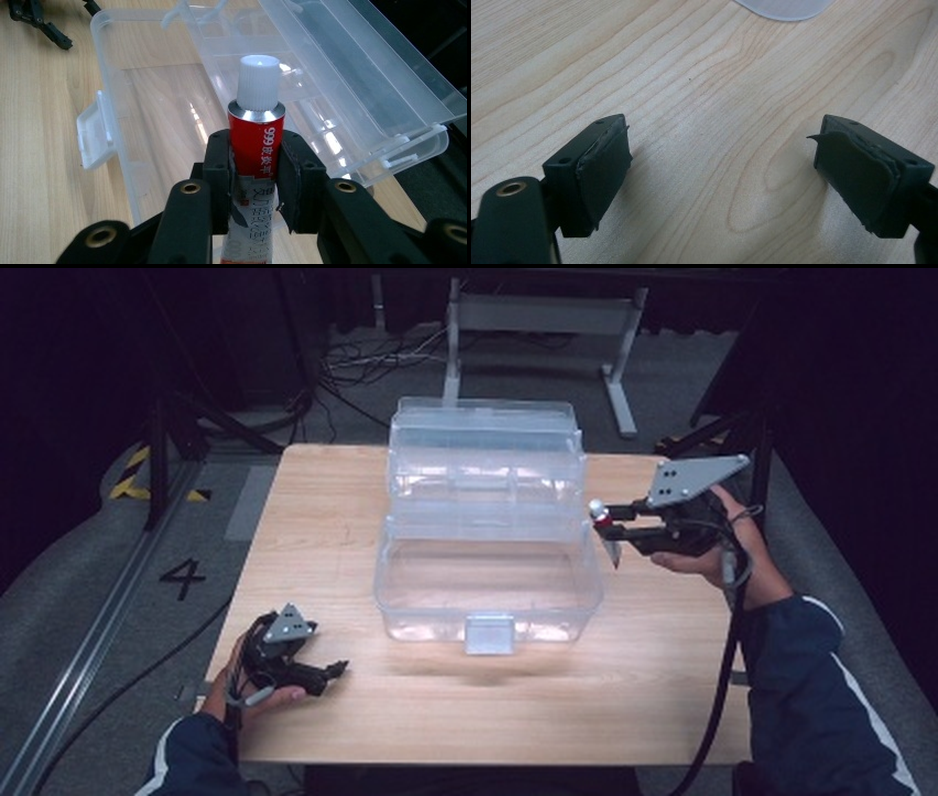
From where this photo was taken, how far away is the white ribbed cap seen at (257, 81)? Reply in plain English.
Answer: Looks like 8.1 centimetres.
I'd like to know the distance between the box seen at (165, 99) and the white ribbed cap seen at (257, 81). Reply in plain English.
Answer: It comes to 32.5 centimetres.
Tell me how far into the scene pixel (50, 80) sits, measured from the camera. Reply in plain English.
Answer: Roughly 34.6 centimetres.
Verify: pixel (311, 230) has smaller depth from the camera than the box seen at (165, 99). Yes or no?
Answer: Yes.
How far away from the viewer does pixel (447, 209) sit? Reply in plain English.
Answer: Depth: 131.6 centimetres.
Tell me the distance from the viewpoint to pixel (359, 26). Reply in plain English.
Answer: The depth is 29.0 centimetres.
distance pixel (359, 26) and pixel (83, 172)
Reply in plain English.
Answer: ~38.5 centimetres
What is the distance between the camera and pixel (422, 202)? Reply in plain English.
Answer: That's 129.6 centimetres.
